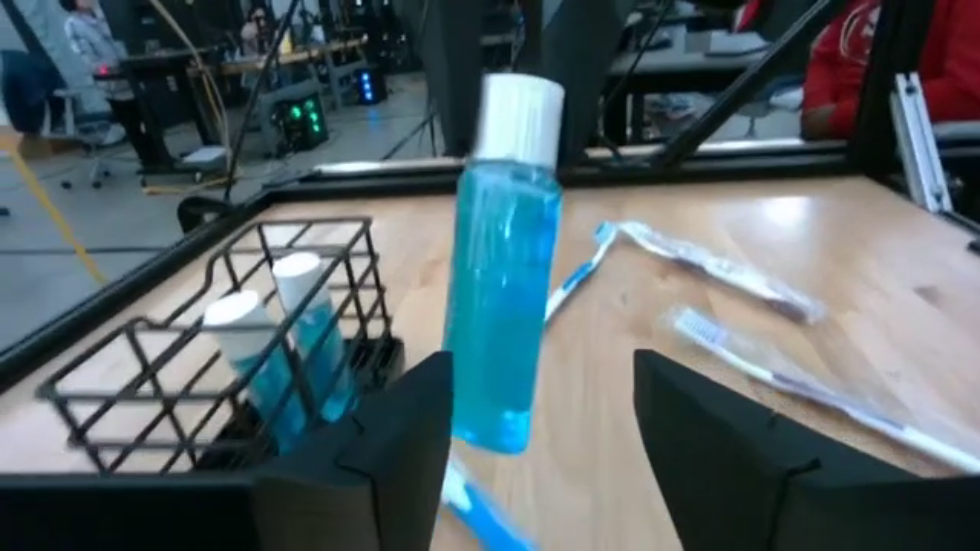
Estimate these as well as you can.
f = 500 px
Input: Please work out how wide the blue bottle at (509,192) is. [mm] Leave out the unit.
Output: 24
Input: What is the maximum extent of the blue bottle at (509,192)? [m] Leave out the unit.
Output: 0.090
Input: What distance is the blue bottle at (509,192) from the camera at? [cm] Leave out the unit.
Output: 11.6
